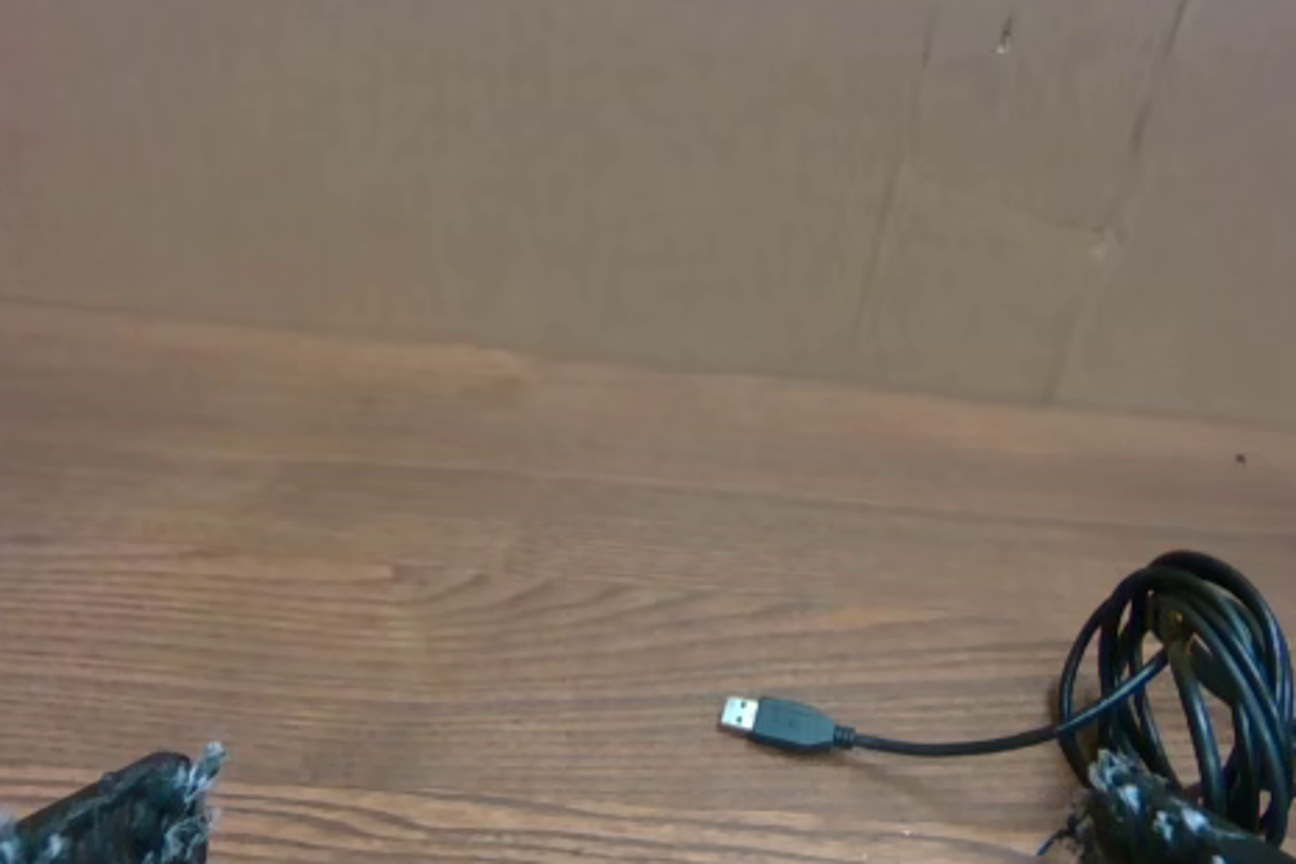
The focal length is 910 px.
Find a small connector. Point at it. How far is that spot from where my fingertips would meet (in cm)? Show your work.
Where the fingertips would meet: at (648, 810), depth ≈ 9.5 cm
Small connector: at (776, 723), depth ≈ 33.0 cm
Forward = object depth - fingertip depth = 33.0 - 9.5 = 23.5 cm
Right of the fingertips ≈ 4.4 cm
Down from the fingertips ≈ 5.1 cm
Distance = √(forward² + right² + down²) = √(23.5² + 4.4² + 5.1²) = 24.4 cm
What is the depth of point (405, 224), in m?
0.574
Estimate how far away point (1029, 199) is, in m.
0.572
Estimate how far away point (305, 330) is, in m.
0.610
